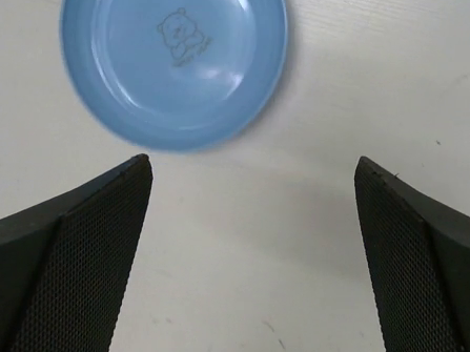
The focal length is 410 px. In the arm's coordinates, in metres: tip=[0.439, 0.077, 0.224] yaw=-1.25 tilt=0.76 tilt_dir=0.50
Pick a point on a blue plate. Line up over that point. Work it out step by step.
Blue plate: at (174, 29)
Where the gripper would land: (304, 104)
Gap right in the picture ≈ -0.115 m
Gap up in the picture ≈ 0.063 m
Picture right, in the arm's axes = (cos(yaw), sin(yaw)) = (cos(-1.25), sin(-1.25)) = (0.315, -0.949)
Picture up, in the arm's axes = (-sin(yaw), cos(yaw)) = (0.949, 0.315)
Move = gap right × picture right + gap up × picture up = -0.115 × (0.315, -0.949) + 0.063 × (0.949, 0.315) = (0.024, 0.129) m
Goal = tip + move = (0.439, 0.077) + (0.024, 0.129) = (0.463, 0.206) m
Length of the move = √(0.024² + 0.129²) = 0.131 m
Already lined up (within 0.02 m)? 0.131 ≥ 0.02, so no
